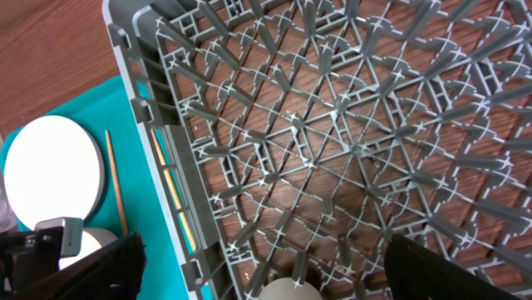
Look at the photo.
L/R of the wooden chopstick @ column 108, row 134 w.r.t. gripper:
left
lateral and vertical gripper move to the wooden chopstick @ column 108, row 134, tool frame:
25 centimeters left / 8 centimeters down
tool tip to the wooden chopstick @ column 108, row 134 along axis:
32 centimeters
